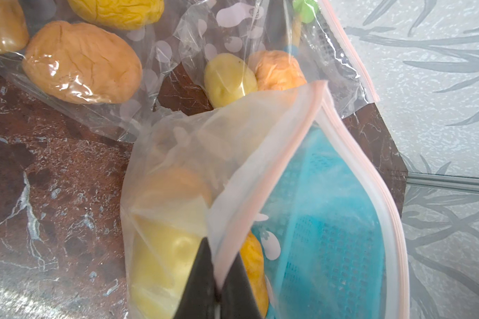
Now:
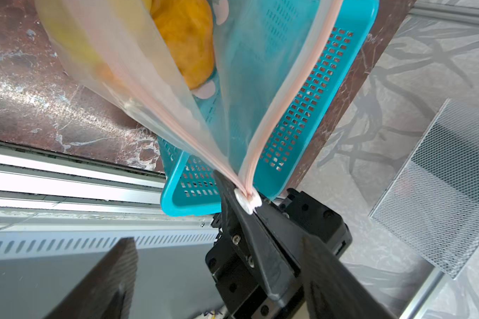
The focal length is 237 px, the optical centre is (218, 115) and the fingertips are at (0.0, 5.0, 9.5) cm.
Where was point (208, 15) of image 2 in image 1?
[260, 255]
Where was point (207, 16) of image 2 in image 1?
[259, 256]
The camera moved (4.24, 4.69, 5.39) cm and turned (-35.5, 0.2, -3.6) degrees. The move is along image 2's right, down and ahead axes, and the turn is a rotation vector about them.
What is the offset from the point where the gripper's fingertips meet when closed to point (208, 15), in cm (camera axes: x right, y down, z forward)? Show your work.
Match in image 1: (260, 255)
Lens distortion: small, but non-square pixels can throw off triangulation
Depth by eye ≈ 19.2 cm
Right of the camera ≈ -0.8 cm
Down from the camera ≈ -7.5 cm
From the fingertips = (right, down, depth) − fingertips = (-0.8, -7.5, 19.2) − (0.0, 5.0, 9.5) = (-0.8, -12.5, 9.7) cm
Between the fingers? no
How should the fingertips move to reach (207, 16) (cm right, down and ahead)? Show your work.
Match in image 1: (259, 256)
Lens distortion: small, but non-square pixels can throw off triangulation
Depth by eye ≈ 19.1 cm
Right of the camera ≈ -0.9 cm
Down from the camera ≈ -7.4 cm
From the fingertips = (right, down, depth) − fingertips = (-0.9, -7.4, 19.1) − (0.0, 5.0, 9.5) = (-0.9, -12.4, 9.6) cm
Between the fingers? no
